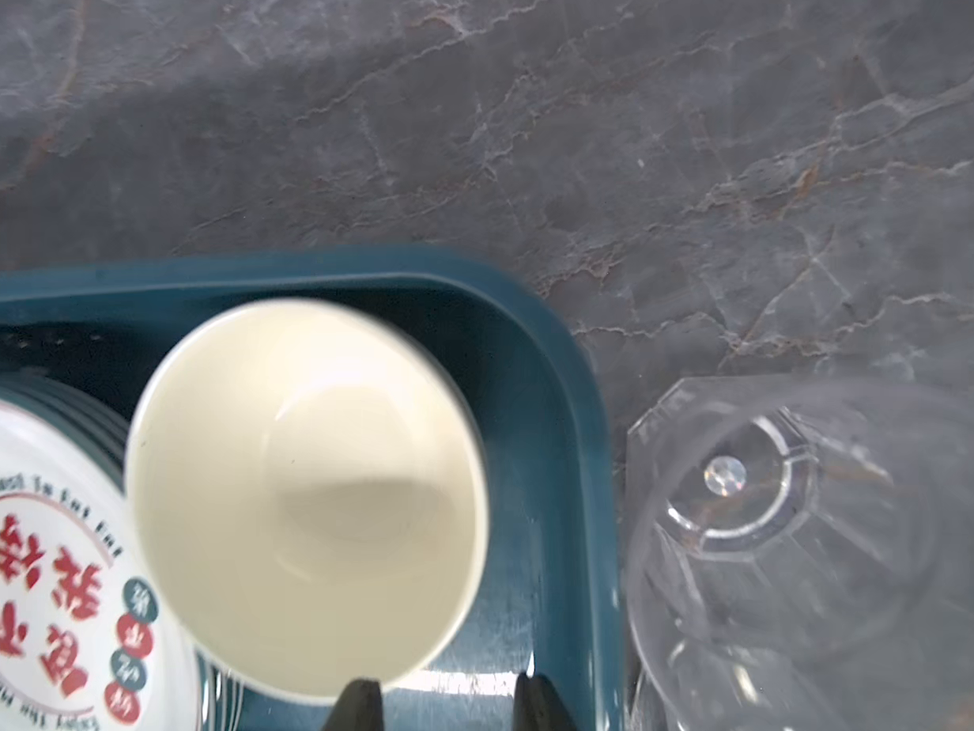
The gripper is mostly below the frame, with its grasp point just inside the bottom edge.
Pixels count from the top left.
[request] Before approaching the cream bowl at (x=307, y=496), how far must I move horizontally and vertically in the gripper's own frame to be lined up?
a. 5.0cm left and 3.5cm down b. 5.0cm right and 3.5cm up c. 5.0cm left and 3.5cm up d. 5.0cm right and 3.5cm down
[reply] a
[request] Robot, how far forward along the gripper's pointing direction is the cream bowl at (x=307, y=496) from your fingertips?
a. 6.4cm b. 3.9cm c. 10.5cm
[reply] c
